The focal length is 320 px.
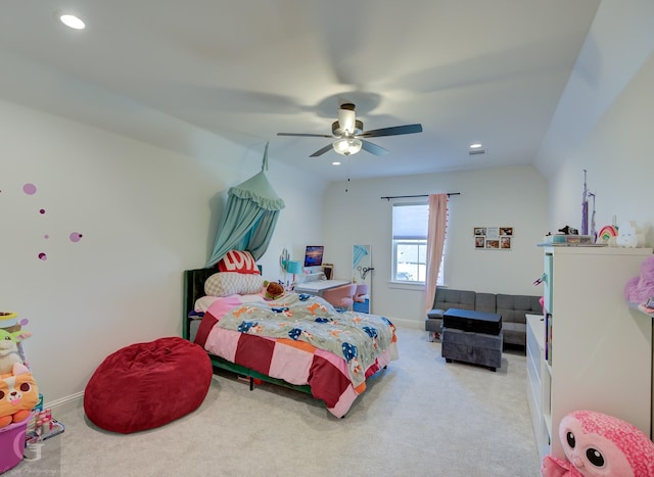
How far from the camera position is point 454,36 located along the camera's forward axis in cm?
196

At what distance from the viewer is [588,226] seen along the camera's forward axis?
278cm

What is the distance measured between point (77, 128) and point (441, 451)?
13.1 feet

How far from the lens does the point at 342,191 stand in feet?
21.2

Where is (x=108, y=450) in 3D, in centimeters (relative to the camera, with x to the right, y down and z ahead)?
(-153, 149, 224)

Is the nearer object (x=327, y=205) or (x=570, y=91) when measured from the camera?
(x=570, y=91)

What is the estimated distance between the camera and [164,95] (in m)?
2.83

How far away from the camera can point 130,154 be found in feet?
10.7

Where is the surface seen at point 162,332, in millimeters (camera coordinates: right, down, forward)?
(-1849, 1060, 3609)

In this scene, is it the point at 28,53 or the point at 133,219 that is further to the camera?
the point at 133,219

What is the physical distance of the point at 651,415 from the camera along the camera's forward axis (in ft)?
5.24

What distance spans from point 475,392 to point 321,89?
3.26 meters

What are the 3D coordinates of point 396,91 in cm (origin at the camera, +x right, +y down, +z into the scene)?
(58, -122, 266)

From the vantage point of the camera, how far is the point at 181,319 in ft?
12.5

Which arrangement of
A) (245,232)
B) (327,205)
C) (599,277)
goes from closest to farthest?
(599,277) < (245,232) < (327,205)

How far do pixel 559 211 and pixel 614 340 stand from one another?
112 inches

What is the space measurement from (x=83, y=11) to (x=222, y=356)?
2965 mm

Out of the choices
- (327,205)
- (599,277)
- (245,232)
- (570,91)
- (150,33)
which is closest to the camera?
(599,277)

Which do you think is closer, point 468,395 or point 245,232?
point 468,395

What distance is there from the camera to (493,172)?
517cm

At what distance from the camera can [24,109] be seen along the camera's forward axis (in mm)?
2510

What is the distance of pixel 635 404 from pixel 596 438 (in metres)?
0.36

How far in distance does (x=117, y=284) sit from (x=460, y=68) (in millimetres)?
3571
